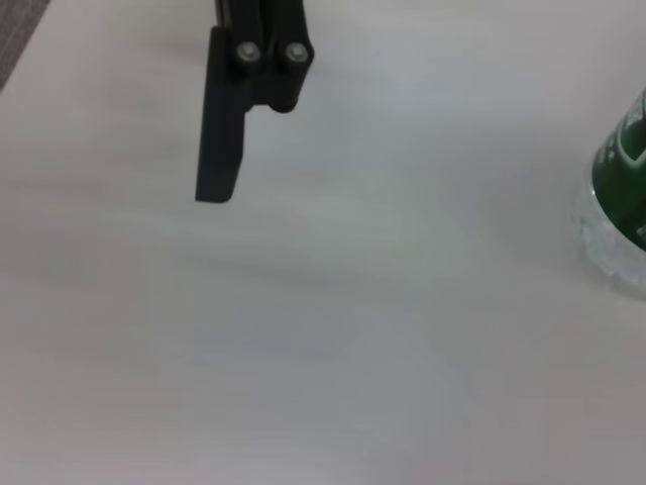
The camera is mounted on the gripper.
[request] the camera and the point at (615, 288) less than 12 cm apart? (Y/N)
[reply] N
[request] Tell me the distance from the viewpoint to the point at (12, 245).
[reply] Approximately 21.8 cm
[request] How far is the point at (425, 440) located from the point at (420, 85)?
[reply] Approximately 15.2 cm
